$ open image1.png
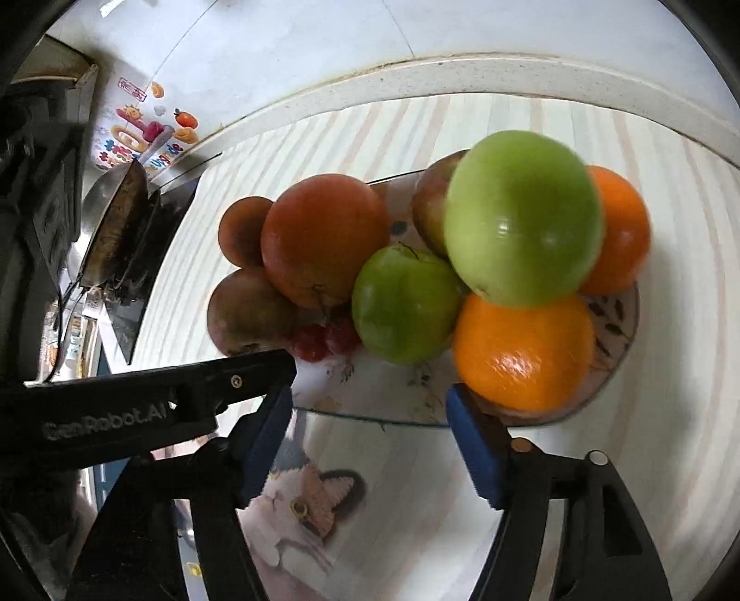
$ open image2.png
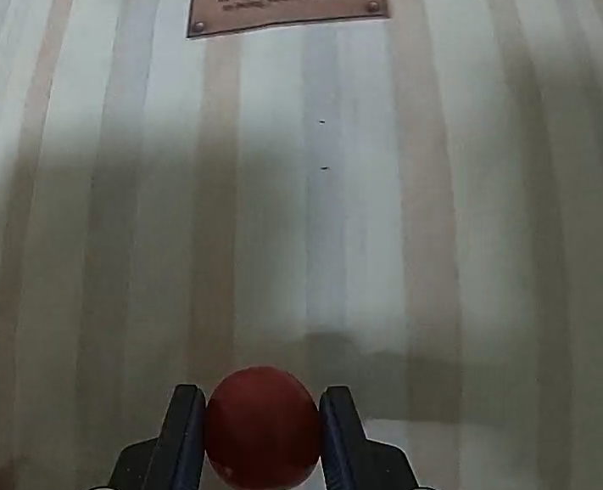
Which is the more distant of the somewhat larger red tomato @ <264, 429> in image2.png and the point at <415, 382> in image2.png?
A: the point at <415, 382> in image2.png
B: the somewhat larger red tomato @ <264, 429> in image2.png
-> A
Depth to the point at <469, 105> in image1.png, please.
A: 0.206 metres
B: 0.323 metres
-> A
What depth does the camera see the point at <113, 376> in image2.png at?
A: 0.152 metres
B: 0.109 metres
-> A
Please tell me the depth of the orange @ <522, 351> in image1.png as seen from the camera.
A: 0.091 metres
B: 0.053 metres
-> A
